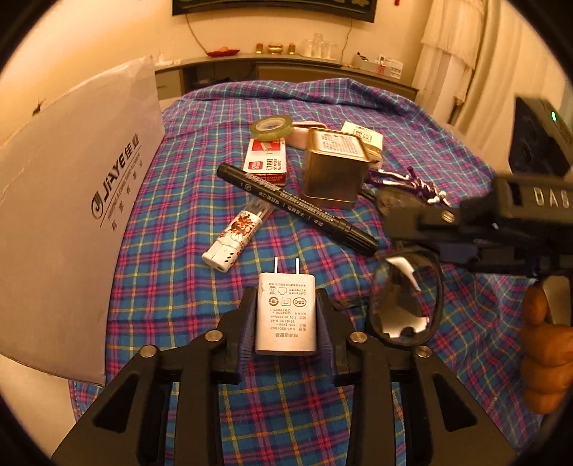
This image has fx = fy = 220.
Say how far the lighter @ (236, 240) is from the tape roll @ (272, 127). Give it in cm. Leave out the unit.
14.2
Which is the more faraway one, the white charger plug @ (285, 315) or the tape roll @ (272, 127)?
tape roll
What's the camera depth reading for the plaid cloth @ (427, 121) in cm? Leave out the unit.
33.3
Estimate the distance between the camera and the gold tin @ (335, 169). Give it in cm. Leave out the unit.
15.5
